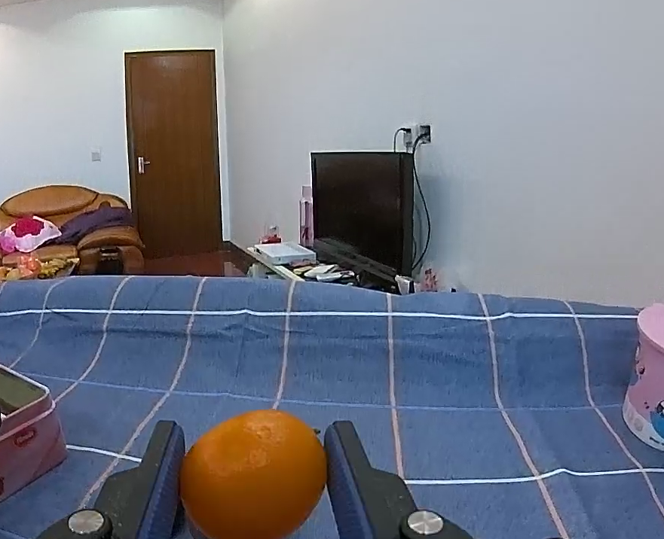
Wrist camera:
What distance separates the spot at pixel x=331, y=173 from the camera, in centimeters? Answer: The spot at pixel x=331, y=173 sits about 206.0 cm away.
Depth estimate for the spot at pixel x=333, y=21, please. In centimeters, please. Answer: Depth: 218.1 cm.
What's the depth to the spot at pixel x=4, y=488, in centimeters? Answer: Around 19.9 cm.
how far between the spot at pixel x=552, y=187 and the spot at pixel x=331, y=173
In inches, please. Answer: I get 42.6 in.
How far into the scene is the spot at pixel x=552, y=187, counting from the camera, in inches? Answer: It's about 47.2 in away.
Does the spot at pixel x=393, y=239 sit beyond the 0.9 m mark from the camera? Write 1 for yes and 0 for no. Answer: 1
